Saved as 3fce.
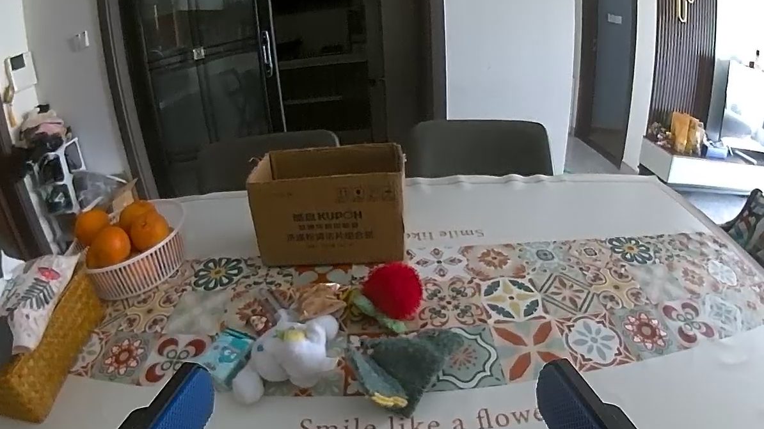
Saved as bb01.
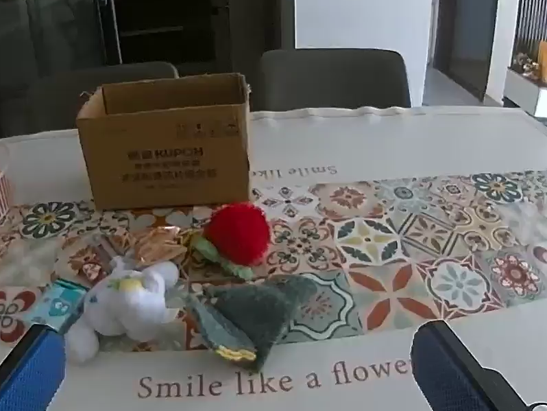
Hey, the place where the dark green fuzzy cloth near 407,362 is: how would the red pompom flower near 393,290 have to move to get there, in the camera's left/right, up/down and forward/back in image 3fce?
right: 1.3 cm, then down: 7.0 cm, then back: 7.0 cm
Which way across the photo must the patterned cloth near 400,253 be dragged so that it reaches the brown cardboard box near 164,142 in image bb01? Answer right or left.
left
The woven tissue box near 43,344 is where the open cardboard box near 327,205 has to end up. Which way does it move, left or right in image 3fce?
left
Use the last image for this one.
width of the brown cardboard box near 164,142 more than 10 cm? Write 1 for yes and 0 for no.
1
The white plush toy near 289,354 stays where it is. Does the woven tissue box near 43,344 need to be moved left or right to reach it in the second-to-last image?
right
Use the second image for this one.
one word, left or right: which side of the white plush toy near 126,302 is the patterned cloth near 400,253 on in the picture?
right
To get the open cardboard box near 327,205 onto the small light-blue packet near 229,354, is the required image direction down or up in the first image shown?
down
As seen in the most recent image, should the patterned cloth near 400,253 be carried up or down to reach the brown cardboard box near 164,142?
up
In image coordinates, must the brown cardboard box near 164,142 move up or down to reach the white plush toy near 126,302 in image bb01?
down
